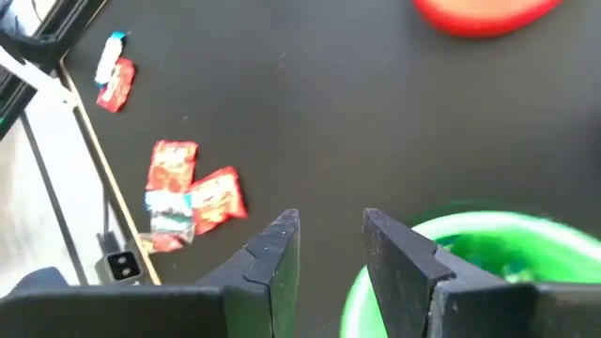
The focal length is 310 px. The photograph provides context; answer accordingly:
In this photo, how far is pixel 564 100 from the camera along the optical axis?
262mm

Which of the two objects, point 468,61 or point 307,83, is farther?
point 307,83

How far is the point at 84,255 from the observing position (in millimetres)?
521

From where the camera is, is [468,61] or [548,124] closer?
[548,124]

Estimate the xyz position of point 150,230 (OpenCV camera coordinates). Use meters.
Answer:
(-0.234, 0.090, 0.453)

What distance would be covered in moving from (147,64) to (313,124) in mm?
302

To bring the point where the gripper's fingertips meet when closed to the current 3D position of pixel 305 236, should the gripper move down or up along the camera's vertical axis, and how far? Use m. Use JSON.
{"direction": "down", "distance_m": 0.058}

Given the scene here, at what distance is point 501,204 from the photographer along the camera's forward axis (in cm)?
27.7

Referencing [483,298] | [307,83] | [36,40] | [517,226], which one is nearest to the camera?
[483,298]

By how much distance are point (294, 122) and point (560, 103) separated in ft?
0.845

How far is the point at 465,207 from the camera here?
0.949 ft

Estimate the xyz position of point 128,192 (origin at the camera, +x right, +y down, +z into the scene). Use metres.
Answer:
(-0.281, 0.036, 0.477)

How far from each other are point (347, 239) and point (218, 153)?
20.6 centimetres

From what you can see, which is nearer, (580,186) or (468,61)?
(580,186)

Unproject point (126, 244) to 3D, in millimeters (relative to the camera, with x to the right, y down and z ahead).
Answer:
(-279, 115, 466)

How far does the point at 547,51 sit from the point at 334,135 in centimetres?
20.9

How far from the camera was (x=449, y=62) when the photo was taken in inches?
11.85

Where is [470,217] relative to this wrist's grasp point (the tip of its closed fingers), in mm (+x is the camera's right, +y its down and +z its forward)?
(82, 8, 61)

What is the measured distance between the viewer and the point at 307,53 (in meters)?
0.364

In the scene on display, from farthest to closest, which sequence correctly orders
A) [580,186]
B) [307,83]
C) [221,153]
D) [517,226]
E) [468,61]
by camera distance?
[221,153]
[307,83]
[468,61]
[580,186]
[517,226]

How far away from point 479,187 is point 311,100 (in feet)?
0.653

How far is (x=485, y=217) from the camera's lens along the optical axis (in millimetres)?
167

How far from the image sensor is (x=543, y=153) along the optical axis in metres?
0.266

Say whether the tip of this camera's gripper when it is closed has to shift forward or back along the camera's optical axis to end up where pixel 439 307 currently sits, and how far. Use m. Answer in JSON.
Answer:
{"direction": "back", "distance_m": 0.052}

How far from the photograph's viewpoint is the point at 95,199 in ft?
1.669

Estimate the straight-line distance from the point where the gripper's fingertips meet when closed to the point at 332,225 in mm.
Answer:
236

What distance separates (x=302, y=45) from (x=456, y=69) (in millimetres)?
175
